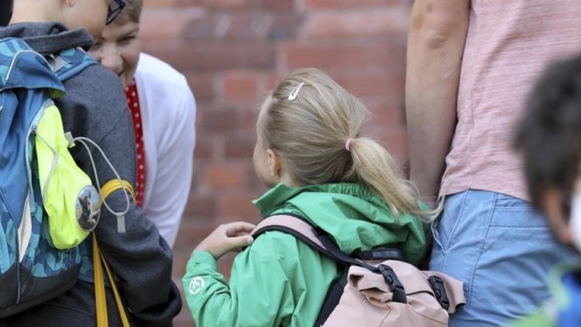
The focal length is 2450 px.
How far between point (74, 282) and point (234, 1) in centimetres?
349

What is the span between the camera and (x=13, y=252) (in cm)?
502

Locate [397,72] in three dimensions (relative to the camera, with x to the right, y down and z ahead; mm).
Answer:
(379, -322, 8679)

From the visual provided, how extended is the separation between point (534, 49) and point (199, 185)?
397 centimetres

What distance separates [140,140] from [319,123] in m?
1.10

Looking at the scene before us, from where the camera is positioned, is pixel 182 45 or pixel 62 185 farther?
pixel 182 45

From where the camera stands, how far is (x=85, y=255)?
552 centimetres

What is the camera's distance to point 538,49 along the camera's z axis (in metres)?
5.07

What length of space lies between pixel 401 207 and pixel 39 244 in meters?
0.89

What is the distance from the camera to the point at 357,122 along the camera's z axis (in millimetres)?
5886

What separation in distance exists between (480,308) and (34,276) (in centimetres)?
95

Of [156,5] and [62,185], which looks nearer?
[62,185]

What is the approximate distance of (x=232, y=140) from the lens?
29.1 ft

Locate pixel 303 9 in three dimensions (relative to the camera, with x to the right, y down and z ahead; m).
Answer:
(0.05, -0.55, 8.73)

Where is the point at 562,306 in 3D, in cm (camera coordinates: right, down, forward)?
(36, 19, 324)

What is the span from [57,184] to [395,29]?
3.71 m

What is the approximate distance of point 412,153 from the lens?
18.1 feet

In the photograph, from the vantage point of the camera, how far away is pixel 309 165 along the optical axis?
5.76 meters

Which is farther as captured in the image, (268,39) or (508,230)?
(268,39)

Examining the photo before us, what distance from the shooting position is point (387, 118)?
343 inches

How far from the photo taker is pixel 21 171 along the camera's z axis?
5.11 metres
